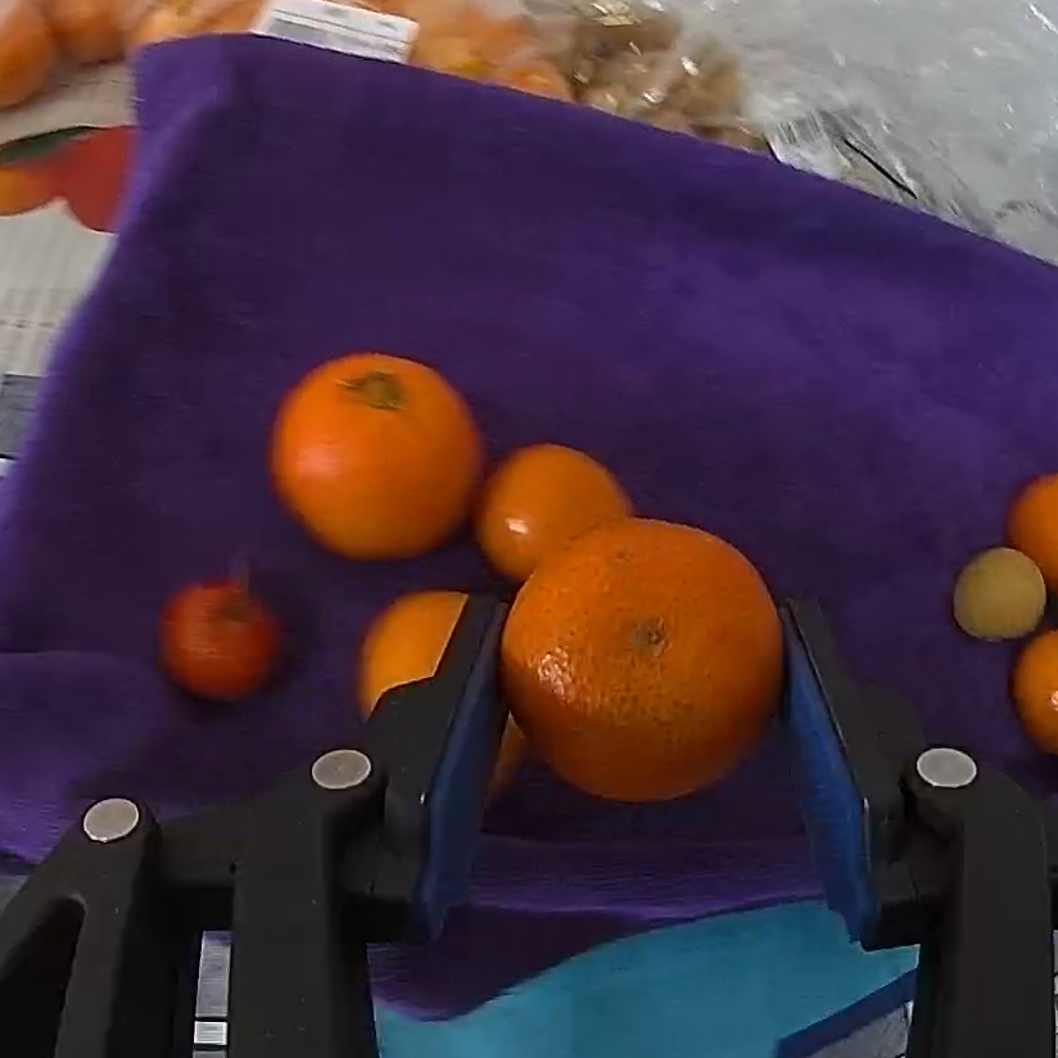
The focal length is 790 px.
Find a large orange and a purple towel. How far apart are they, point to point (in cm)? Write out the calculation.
Large orange: pixel (642, 641), depth ~ 9.7 cm
Purple towel: pixel (806, 369), depth ~ 24.4 cm
Difference across the image ~ 6.7 cm
Depth difference = 24.4 - 9.7 = 14.7 cm
Straight-line distance = sqrt(difference across the image**2 + depth difference**2) = sqrt(6.7**2 + 14.7**2) = 16.2 cm
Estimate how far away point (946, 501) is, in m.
0.232
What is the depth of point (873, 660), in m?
0.190
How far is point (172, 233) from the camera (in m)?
0.157
